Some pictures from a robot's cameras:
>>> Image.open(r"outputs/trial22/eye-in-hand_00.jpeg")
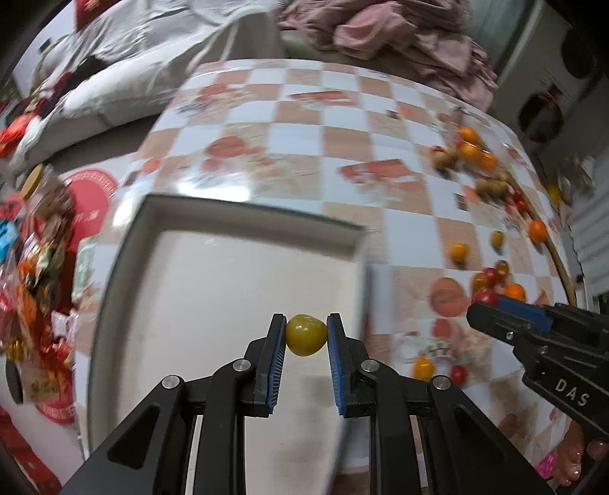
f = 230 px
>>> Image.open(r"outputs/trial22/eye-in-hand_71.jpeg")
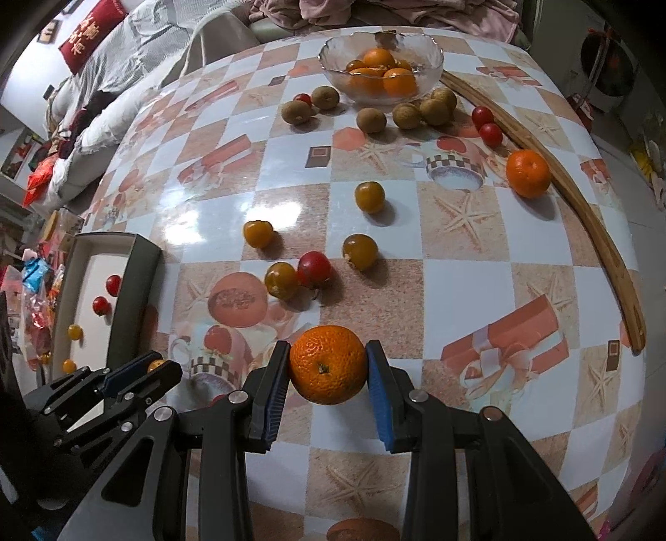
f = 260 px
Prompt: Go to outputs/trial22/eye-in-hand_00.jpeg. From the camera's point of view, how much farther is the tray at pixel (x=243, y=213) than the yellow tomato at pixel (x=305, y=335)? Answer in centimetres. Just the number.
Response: 9

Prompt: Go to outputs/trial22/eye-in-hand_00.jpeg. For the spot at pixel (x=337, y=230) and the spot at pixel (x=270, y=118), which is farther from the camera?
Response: spot at pixel (x=270, y=118)

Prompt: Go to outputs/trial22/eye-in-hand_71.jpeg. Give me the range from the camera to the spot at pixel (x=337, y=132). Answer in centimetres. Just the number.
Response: 20

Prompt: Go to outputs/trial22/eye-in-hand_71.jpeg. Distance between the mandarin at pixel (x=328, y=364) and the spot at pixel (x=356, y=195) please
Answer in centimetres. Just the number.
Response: 11

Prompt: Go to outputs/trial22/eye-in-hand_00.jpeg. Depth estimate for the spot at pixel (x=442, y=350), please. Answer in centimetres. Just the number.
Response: 19

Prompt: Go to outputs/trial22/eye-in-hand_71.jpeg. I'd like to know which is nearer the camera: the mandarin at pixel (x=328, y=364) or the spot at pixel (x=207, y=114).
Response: mandarin at pixel (x=328, y=364)

